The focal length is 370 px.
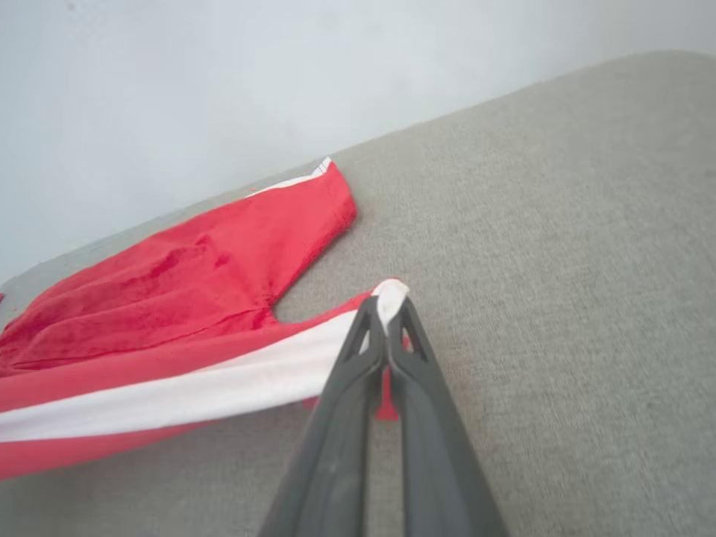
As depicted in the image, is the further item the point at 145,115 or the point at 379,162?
the point at 145,115

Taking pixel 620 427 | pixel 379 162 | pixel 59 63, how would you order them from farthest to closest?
pixel 59 63
pixel 379 162
pixel 620 427

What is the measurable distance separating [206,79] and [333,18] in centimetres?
20.3

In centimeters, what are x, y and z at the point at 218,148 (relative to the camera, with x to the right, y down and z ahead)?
(-22.2, -19.2, 63.0)

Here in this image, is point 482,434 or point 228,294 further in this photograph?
point 228,294

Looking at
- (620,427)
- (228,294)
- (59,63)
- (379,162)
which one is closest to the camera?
(620,427)

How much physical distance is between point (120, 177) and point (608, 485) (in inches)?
30.88

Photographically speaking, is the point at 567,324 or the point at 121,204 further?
the point at 121,204

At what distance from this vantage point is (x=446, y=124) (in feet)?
1.243

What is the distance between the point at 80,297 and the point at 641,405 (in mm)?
396

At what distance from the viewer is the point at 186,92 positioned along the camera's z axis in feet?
1.901

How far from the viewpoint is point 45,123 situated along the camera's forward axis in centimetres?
62.4

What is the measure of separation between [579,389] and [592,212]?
0.120 metres

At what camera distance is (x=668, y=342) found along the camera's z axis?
0.487 feet

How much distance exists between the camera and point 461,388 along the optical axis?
0.174 meters

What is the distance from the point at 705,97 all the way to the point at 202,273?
428 millimetres

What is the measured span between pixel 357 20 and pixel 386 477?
1.776 ft

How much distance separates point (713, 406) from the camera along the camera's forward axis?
126mm

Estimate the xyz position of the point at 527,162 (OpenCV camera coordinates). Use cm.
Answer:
(13.1, -8.2, 27.5)

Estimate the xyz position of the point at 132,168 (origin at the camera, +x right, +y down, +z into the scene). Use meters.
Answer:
(-0.377, -0.168, 0.664)

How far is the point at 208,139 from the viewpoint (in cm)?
62.2

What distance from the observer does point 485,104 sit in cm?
38.6

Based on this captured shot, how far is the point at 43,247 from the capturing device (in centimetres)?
79.4
